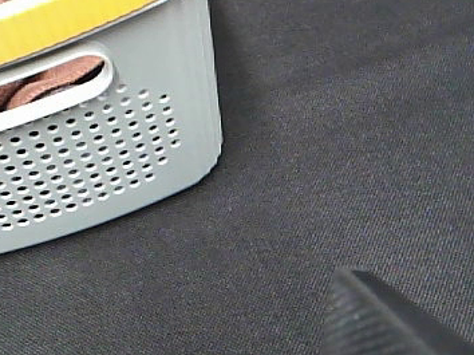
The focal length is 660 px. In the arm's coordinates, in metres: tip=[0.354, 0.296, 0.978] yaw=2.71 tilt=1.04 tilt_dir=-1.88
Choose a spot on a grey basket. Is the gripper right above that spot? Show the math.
Grey basket: pixel (36, 181)
Spot straight below the gripper: below the image
Error right in the image: about -0.094 m
Error up in the image: about 0.167 m
Image right, in the arm's axes = (cos(yaw), sin(yaw)) = (cos(2.71), sin(2.71)) = (-0.908, 0.418)
Image up, in the arm's axes = (-sin(yaw), cos(yaw)) = (-0.418, -0.908)
Move = error right * image right + error up * image up = -0.094 * (-0.908, 0.418) + 0.167 * (-0.418, -0.908) = (0.016, -0.191) m
New position = tip + move = (0.354, 0.296) + (0.016, -0.191) = (0.370, 0.105) m
Length of the move = sqrt(0.016^2 + (-0.191)^2) = 0.192 m
Lined up (within 0.02 m)? 0.192 >= 0.02, so no
